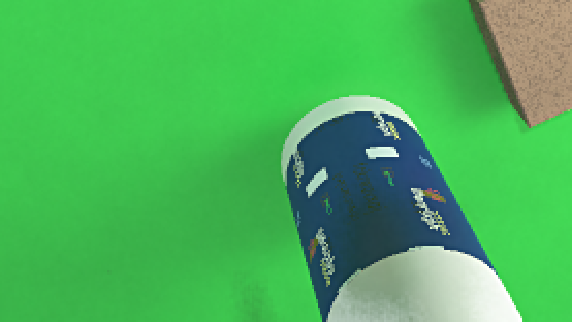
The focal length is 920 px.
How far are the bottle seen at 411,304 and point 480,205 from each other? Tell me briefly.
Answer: It's about 6.7 inches.
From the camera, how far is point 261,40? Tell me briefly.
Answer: Point 261,40 sits about 15.9 inches away.
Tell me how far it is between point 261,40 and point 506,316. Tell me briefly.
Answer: Around 6.3 inches, point to point.
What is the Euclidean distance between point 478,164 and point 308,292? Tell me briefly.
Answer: Around 4.1 inches, point to point.
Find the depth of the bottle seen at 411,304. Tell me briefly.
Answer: That's 12.0 inches.
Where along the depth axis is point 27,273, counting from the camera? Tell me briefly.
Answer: 17.6 inches from the camera.
